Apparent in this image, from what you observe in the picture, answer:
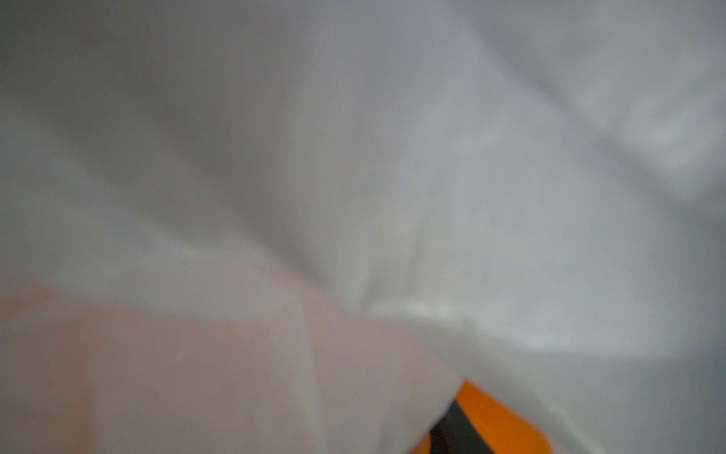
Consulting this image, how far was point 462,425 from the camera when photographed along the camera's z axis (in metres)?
0.066

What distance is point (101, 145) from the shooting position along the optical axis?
8.8 centimetres

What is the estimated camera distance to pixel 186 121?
0.097 meters

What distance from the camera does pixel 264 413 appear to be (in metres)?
0.068

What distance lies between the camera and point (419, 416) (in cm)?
8.9

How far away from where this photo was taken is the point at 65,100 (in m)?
0.083

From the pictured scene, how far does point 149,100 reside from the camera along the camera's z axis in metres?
0.092

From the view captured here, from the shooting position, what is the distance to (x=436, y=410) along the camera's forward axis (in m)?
0.078

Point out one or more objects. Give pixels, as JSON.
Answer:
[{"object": "orange", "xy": [499, 425]}]
